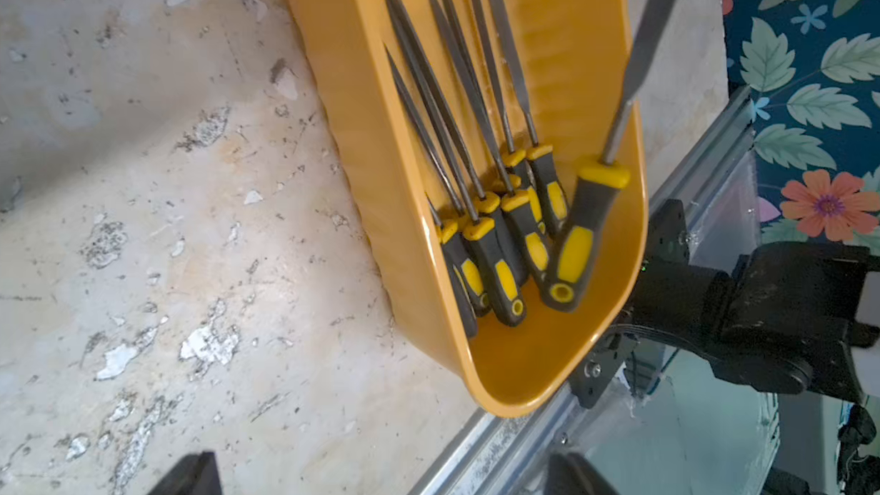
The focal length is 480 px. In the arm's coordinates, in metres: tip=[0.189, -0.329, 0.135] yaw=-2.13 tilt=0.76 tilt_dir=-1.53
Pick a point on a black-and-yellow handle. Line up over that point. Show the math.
Black-and-yellow handle: at (538, 157)
Where the gripper would land: (199, 320)
Gap right in the picture: about 0.194 m
Gap up in the picture: about 0.064 m
Picture right, in the arm's axes = (cos(yaw), sin(yaw)) = (cos(-2.13), sin(-2.13)) = (-0.531, -0.848)
Picture up, in the arm's axes = (-sin(yaw), cos(yaw)) = (0.848, -0.531)
Move = gap right * picture right + gap up * picture up = 0.194 * (-0.531, -0.848) + 0.064 * (0.848, -0.531) = (-0.049, -0.198) m
New position = tip + move = (0.189, -0.329) + (-0.049, -0.198) = (0.140, -0.527) m
Distance to move = sqrt((-0.049)^2 + (-0.198)^2) = 0.204 m
Already lined up (within 0.02 m)? 0.204 >= 0.02, so no
